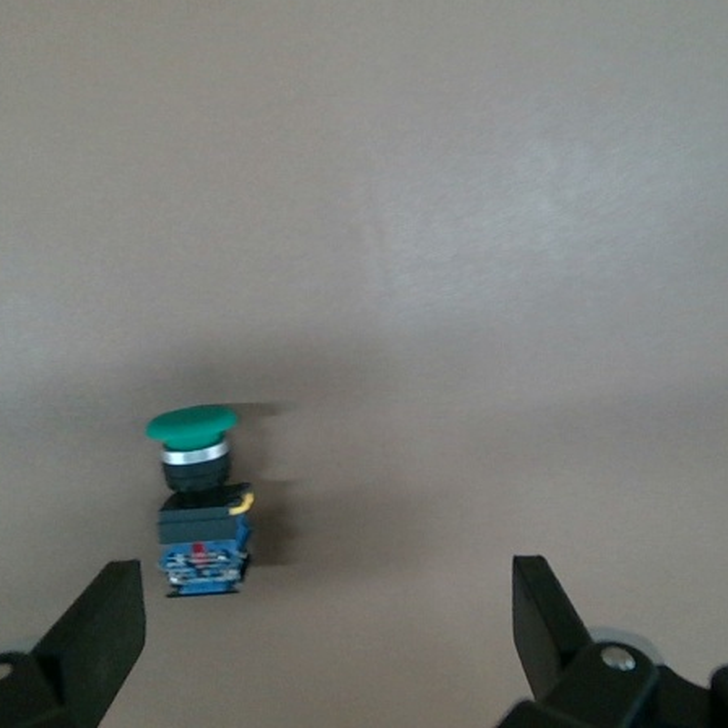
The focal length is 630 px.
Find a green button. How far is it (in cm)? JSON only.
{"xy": [194, 428], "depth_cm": 26.0}
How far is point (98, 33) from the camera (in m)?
0.279
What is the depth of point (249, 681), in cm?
30.1
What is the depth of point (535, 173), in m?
0.281
